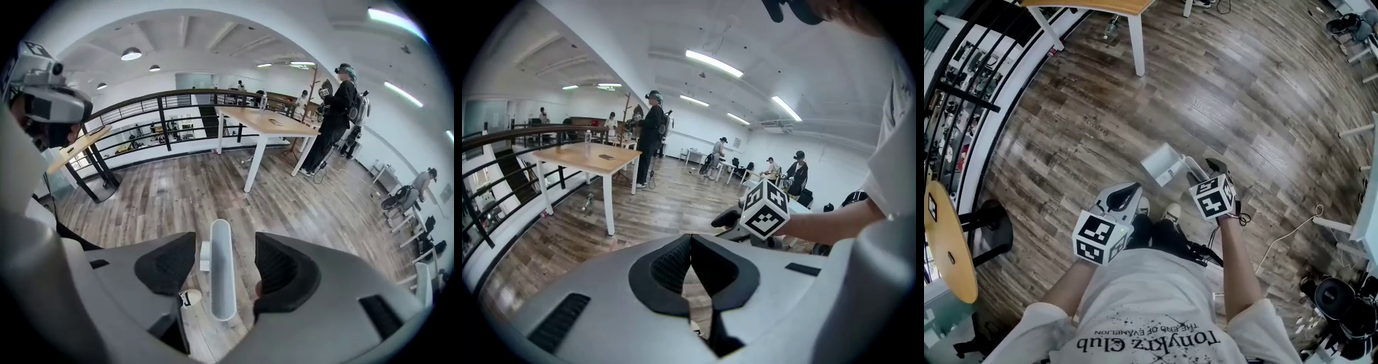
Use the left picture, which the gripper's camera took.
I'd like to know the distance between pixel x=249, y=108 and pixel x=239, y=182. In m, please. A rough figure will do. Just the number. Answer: 1.2
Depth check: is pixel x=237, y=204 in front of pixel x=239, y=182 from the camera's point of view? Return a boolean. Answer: true
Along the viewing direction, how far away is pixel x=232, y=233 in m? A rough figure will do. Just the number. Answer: 0.9
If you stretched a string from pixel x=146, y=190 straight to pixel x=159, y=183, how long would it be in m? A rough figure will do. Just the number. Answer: 0.2
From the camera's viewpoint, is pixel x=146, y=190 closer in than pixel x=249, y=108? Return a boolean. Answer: true
